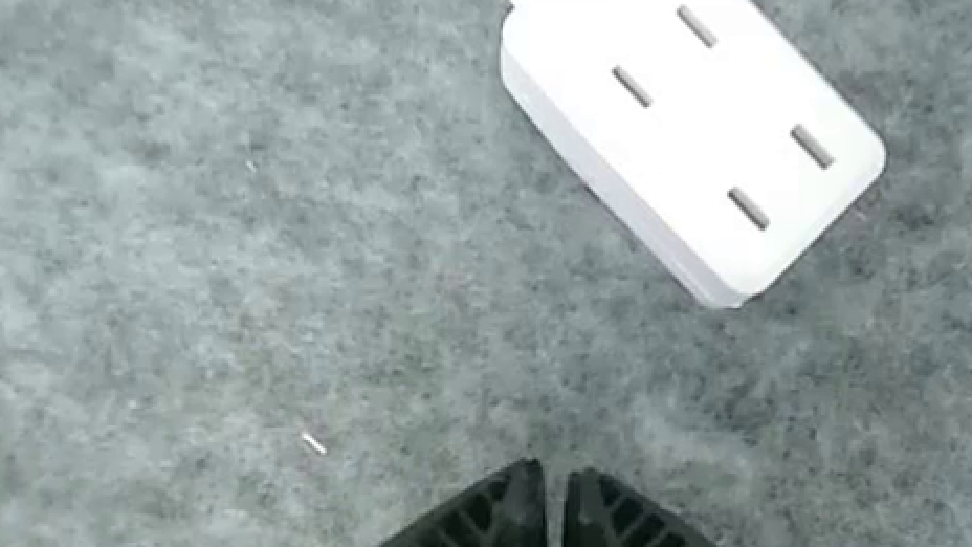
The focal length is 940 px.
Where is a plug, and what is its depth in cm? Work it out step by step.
Location: (654, 78)
Endpoints: (581, 175), (755, 9)
Apparent size = √((755 − 581)² + (175 − 9)²) = 240 px
Physical size ≈ 3.3 cm
Distance = focal length × physical size / apparent size = 940 × 3.3 / 240 = 12.9 cm
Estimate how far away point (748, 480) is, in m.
0.142
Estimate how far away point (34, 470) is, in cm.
13.1
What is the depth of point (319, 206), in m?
0.139
